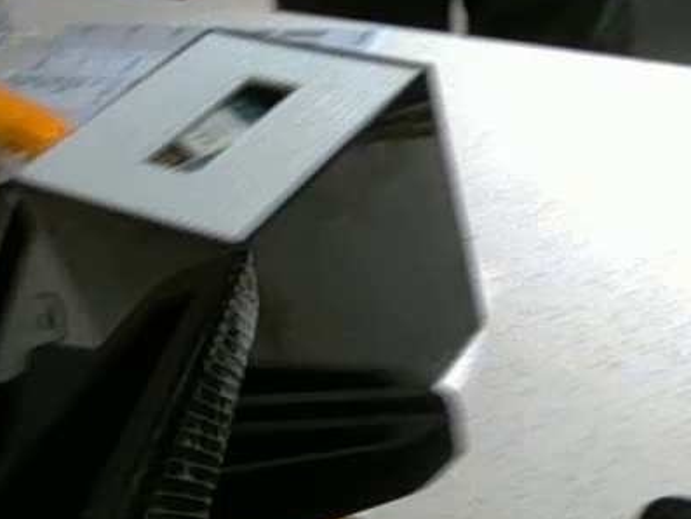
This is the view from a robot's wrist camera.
<question>Give the depth of the surface at (406, 302) relative to the camera.</question>
<answer>Maybe 20.6 inches.</answer>
<question>the depth at the surface at (505, 288)?</question>
<answer>Close to 23.5 inches.</answer>
<question>From the camera's point of view, how much farther is the surface at (105, 79) than the surface at (643, 216)?</question>
<answer>11.5 inches behind.</answer>
<question>The surface at (122, 288) — depth?</question>
<answer>19.4 inches from the camera.</answer>
<question>How far is the surface at (643, 483) from where the picture was taken?</question>
<answer>Roughly 18.6 inches.</answer>
<question>If you measured straight from the surface at (643, 483) to the surface at (122, 288) with a ruler, what would you get?</question>
<answer>About 9.4 inches.</answer>
